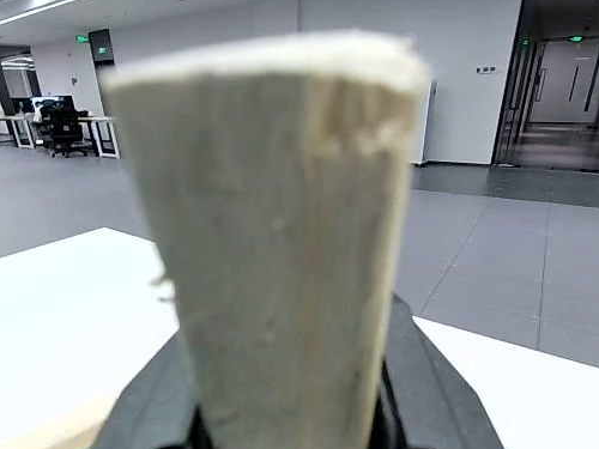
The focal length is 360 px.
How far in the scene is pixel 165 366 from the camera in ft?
0.220

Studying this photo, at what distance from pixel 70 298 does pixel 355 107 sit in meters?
0.578

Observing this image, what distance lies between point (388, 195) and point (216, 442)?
0.162 feet

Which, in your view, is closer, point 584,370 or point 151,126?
point 151,126

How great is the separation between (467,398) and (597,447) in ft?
1.055

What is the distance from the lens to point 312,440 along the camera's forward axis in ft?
0.186

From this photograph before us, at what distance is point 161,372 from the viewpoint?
66mm

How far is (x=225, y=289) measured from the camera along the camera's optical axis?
5.3 cm

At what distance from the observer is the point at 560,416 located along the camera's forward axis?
0.966 feet

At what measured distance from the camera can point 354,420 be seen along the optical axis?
5.6 cm

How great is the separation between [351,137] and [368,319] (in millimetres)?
26

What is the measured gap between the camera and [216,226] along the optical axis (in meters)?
0.051

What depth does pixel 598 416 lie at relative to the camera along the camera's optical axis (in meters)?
0.293

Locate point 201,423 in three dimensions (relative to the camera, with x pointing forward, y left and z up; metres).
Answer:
(0.059, 0.017, -0.034)

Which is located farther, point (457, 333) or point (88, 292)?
point (88, 292)

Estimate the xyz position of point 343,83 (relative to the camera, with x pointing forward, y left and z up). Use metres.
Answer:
(0.047, -0.005, 0.017)

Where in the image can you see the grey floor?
(544, 259)

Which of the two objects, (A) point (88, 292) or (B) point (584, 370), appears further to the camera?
(A) point (88, 292)
